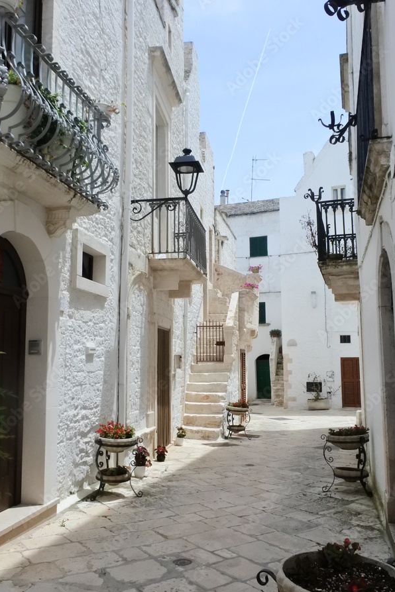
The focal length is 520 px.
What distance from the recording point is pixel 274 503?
612 cm

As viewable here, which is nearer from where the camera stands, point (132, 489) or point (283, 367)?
point (132, 489)

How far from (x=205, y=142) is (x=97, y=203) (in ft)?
40.2

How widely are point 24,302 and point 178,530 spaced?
2.80 meters

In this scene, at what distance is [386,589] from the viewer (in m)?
2.38

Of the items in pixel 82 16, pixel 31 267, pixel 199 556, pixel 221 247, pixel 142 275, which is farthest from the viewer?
pixel 221 247

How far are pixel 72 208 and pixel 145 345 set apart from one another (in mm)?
3973

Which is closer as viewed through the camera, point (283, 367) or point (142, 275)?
point (142, 275)

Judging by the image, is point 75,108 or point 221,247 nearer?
point 75,108

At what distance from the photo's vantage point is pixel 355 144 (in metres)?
8.20

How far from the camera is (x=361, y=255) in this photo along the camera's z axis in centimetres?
781

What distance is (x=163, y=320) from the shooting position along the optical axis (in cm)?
1019

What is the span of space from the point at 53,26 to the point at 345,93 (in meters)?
6.96

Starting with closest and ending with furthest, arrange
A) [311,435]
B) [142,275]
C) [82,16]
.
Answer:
[82,16]
[142,275]
[311,435]

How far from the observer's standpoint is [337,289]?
9836 mm

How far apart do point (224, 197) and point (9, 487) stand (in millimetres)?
27233

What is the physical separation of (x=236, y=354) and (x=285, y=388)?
7.19 metres

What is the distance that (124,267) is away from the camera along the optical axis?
7756mm

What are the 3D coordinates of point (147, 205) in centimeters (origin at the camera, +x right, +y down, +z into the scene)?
(-87, -158, 910)

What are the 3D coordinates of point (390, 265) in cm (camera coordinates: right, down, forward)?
(155, -24, 419)

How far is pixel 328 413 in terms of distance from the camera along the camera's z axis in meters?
18.6

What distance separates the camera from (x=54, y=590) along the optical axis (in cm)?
363

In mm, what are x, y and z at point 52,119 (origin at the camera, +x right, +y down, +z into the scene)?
(-1296, -1580, 4664)
